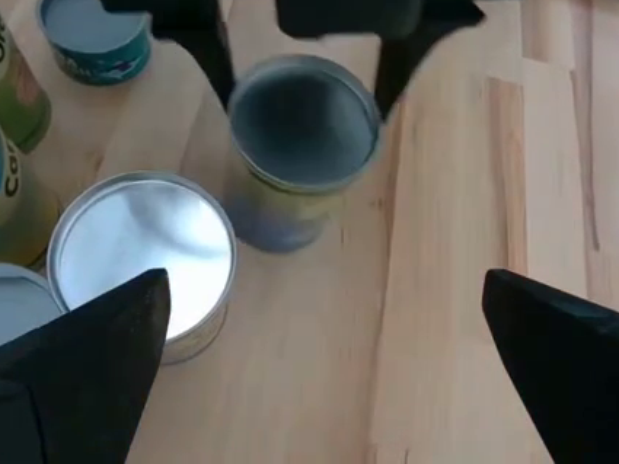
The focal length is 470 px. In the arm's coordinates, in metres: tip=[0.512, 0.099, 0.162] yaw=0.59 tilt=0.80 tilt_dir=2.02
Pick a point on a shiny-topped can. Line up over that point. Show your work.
Shiny-topped can: at (144, 223)
Going straight down, the gripper lands at: (264, 363)
Gap right in the picture ≈ -0.056 m
Gap up in the picture ≈ 0.040 m
Picture right, in the arm's axes = (cos(yaw), sin(yaw)) = (cos(0.59), sin(0.59)) = (0.831, 0.556)
Picture up, in the arm's axes = (-sin(yaw), cos(yaw)) = (-0.556, 0.831)
Move = gap right * picture right + gap up * picture up = -0.056 * (0.831, 0.556) + 0.040 * (-0.556, 0.831) = (-0.069, 0.002) m
New position = tip + move = (0.512, 0.099) + (-0.069, 0.002) = (0.443, 0.101) m
Distance to move = sqrt((-0.069)^2 + 0.002^2) = 0.069 m
Lined up to begin with (within 0.02 m)? 0.069 >= 0.02, so no
